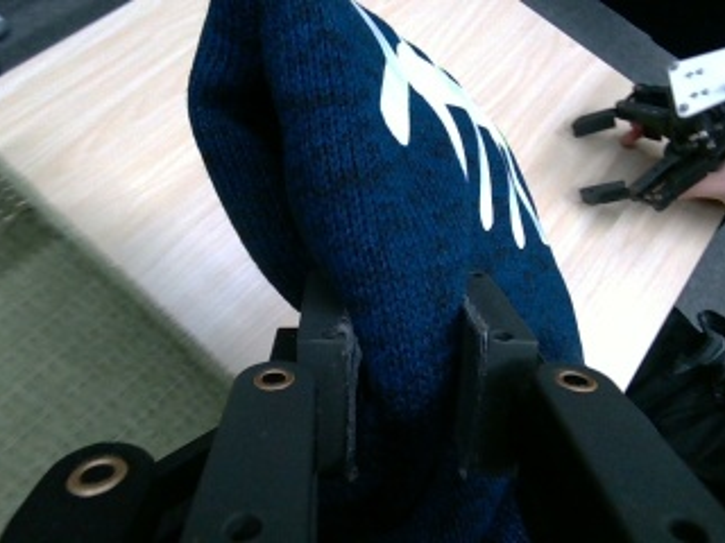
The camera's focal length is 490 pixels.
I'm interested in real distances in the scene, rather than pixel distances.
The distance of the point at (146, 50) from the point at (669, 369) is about 616 millimeters.
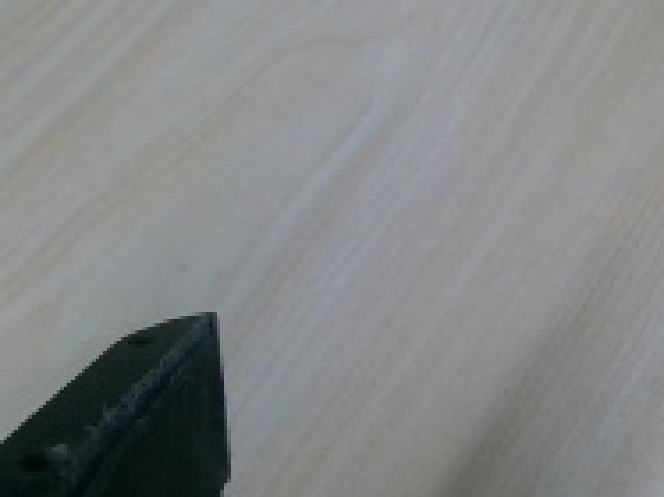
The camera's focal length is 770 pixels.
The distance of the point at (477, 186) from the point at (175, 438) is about 120 millimeters.
